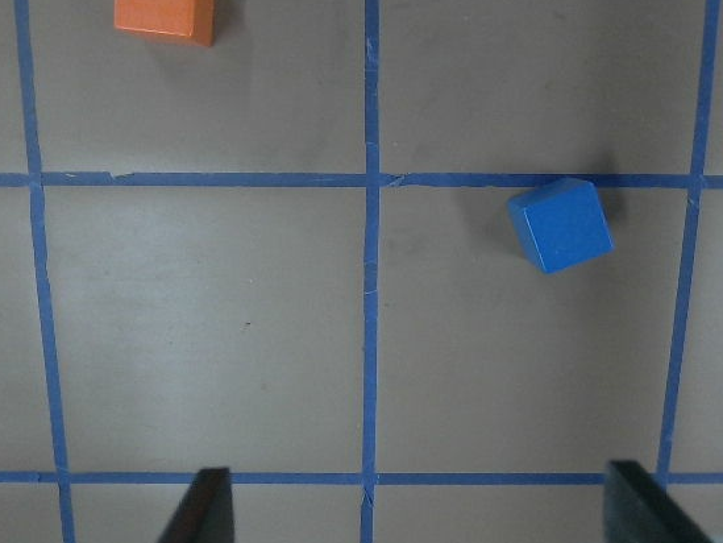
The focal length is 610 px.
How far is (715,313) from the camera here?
464 mm

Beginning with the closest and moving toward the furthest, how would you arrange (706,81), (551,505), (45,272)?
(706,81), (45,272), (551,505)

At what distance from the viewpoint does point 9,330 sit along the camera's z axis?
1.554 feet

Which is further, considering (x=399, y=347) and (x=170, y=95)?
(x=399, y=347)

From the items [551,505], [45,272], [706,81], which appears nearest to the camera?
[706,81]

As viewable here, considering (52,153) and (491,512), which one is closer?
(52,153)

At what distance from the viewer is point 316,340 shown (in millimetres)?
473

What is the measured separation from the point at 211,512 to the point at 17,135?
1.338ft

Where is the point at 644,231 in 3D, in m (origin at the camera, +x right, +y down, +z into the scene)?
(0.212, -0.030, 0.451)

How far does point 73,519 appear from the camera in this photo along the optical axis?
0.51m

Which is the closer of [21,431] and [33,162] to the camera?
[33,162]

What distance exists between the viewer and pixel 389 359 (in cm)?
47.5

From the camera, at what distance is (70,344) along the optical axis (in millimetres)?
476

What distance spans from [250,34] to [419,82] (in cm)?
12.3

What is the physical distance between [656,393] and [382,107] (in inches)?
12.18

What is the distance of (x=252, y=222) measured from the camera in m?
0.45

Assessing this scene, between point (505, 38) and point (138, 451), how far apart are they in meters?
0.42

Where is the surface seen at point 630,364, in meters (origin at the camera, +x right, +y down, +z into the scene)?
(0.210, 0.073, 0.474)

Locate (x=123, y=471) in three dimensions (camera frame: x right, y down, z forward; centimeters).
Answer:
(-19.2, 16.1, 49.9)

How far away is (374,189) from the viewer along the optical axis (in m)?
0.45

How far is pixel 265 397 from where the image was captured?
484 millimetres

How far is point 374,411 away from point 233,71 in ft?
0.91

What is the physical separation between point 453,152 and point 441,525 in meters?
0.30
